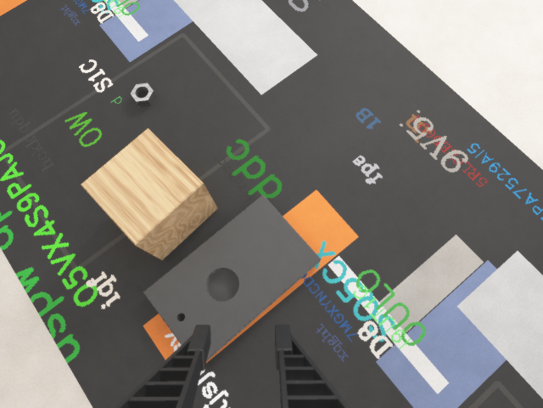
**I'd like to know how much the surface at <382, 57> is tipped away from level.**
0°

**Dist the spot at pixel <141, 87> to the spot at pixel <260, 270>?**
141 millimeters

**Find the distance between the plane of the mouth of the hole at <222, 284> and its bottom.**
6 millimeters

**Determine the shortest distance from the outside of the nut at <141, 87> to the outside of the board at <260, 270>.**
97 millimeters

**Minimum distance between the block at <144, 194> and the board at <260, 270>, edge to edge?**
10 millimeters

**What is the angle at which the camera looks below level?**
72°

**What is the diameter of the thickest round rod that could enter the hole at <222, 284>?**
18 millimeters

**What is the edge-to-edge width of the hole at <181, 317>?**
4 millimeters

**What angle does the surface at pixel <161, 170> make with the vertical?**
90°

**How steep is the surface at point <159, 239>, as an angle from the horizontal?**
90°

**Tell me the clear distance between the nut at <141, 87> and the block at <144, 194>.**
43 millimeters

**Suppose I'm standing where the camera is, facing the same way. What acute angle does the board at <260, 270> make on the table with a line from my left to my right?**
40°

